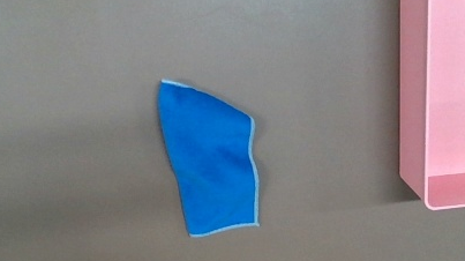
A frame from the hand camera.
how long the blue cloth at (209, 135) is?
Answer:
21.2cm.
